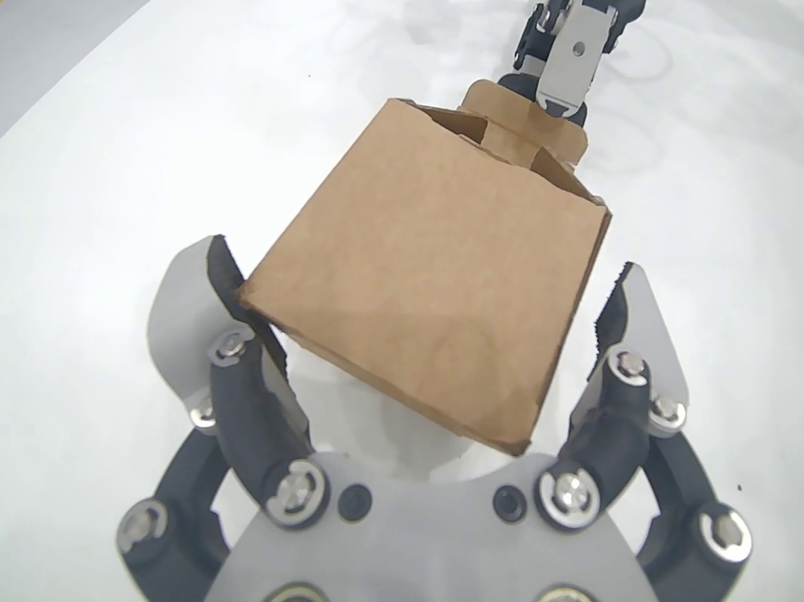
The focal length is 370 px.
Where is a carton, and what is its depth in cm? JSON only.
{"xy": [428, 267], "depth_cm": 9.7}
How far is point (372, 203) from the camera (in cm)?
10.3
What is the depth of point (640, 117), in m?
0.252
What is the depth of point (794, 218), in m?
0.236
